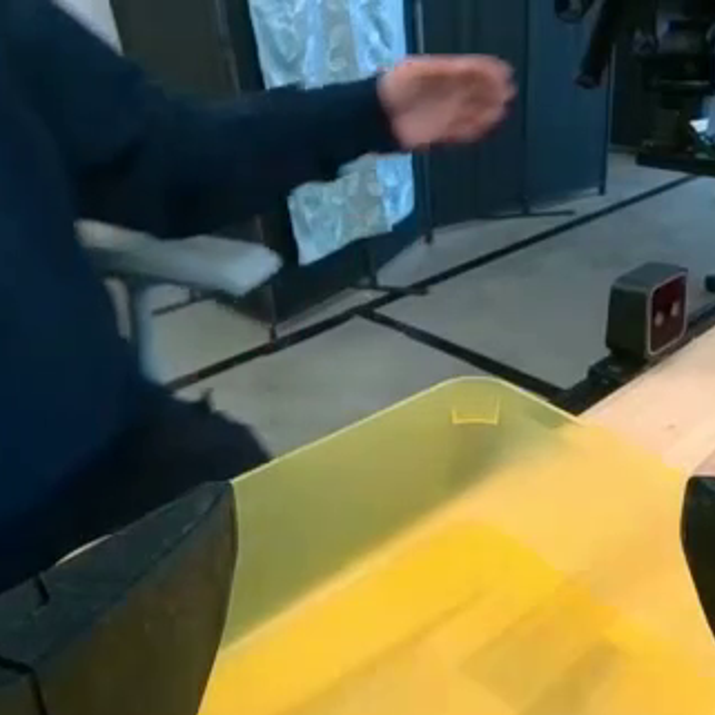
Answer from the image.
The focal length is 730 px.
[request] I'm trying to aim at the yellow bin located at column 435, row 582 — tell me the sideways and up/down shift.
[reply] left 0.0 cm; down 11.5 cm
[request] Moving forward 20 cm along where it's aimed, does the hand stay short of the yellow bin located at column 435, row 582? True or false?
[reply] false
